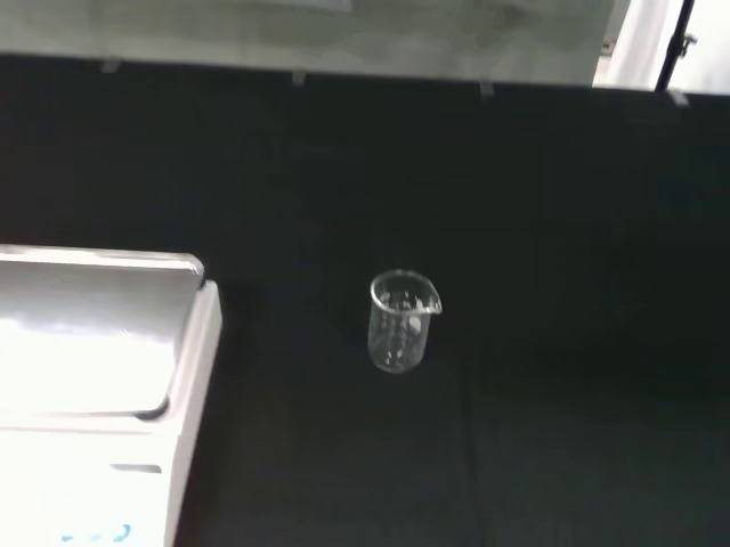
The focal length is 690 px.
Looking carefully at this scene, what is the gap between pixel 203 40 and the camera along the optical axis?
3.499 feet

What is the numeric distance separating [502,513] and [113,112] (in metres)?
0.674

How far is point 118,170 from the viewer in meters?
0.794

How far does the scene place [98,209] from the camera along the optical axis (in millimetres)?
741

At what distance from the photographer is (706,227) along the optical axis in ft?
2.602

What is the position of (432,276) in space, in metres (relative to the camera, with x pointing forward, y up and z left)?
(0.698, -0.002, -0.065)

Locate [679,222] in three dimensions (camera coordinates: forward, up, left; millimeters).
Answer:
(795, 59, -352)

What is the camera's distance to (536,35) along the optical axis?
107.8 centimetres

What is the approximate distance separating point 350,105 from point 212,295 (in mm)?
445

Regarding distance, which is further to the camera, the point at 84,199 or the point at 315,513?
the point at 84,199

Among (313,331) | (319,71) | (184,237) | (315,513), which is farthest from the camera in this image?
(319,71)

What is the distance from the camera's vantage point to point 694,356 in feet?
2.114

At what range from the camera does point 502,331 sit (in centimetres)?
64.9

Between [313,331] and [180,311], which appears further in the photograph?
[313,331]

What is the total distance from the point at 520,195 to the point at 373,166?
0.177 metres

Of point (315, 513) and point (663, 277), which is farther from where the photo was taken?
point (663, 277)

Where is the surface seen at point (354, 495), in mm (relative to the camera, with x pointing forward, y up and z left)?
(516, -163, 10)

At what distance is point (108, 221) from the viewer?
28.58 inches

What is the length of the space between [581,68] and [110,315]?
2.847ft

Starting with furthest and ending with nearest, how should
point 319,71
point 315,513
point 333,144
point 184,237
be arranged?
point 319,71
point 333,144
point 184,237
point 315,513

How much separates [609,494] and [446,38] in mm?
760

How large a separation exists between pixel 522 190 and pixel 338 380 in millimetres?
360

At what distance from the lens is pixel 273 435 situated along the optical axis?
21.57 inches
